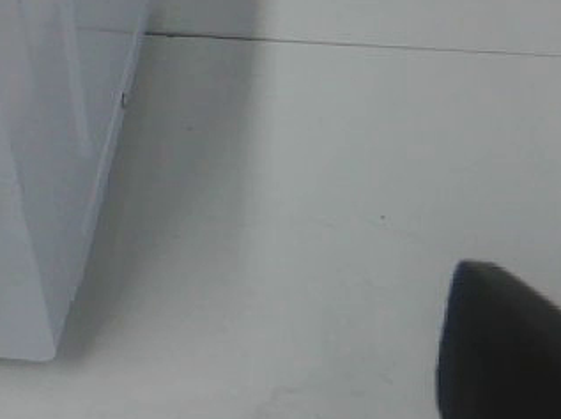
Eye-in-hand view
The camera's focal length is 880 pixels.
| depth reading for the point at (271, 184) | 484 mm |
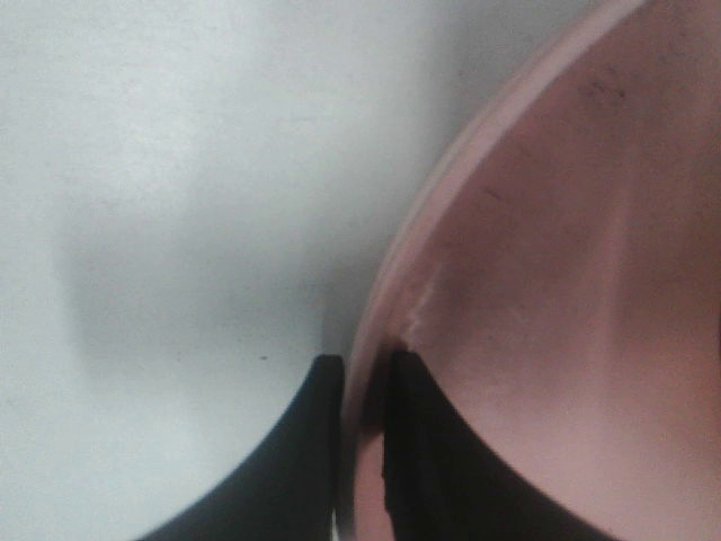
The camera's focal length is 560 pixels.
| depth reading for the point at (171, 437) | 129 mm |
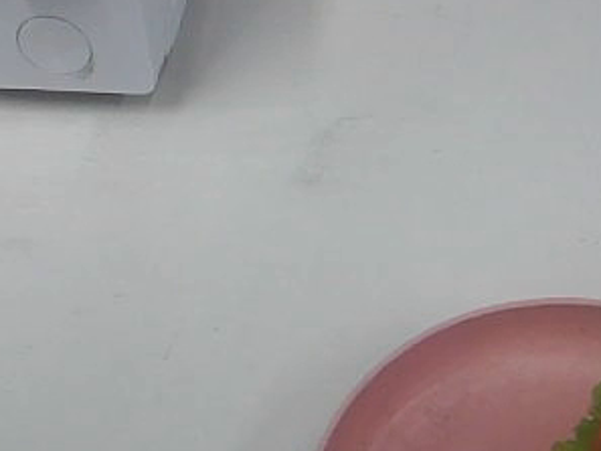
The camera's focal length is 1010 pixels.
| depth reading for the point at (373, 118) | 535 mm |
